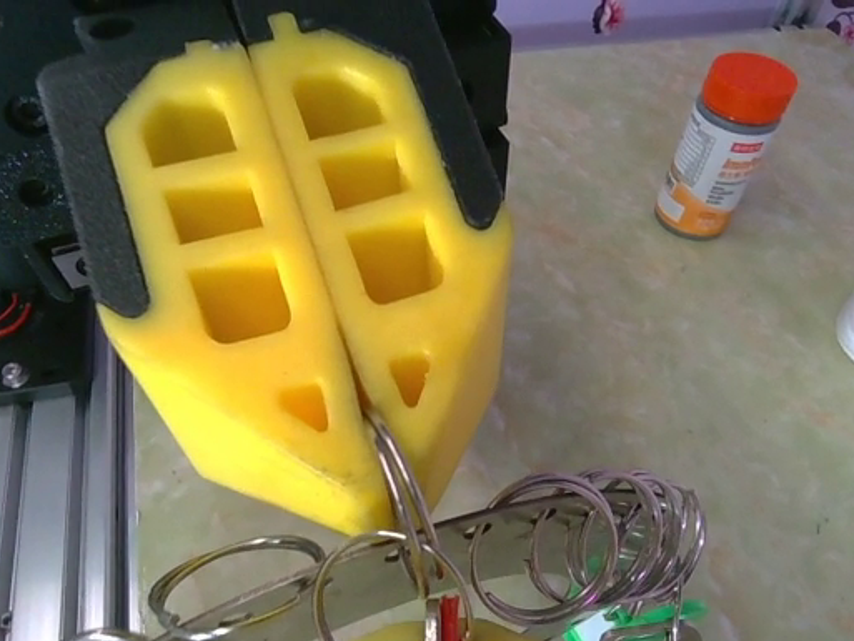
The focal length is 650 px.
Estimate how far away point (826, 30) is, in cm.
67.7
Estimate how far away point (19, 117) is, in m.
0.10
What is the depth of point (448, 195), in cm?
8.1
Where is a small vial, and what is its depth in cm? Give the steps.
Pixel: (748, 90)
Edge pixels: (686, 127), (757, 163)
Span in pixels = √((757 - 686)² + (163 - 127)²) = 80 px
True span ≈ 5.0 cm
Depth = focal length × true span / span in pixels = 650 × 5.0 / 80 = 40.6 cm
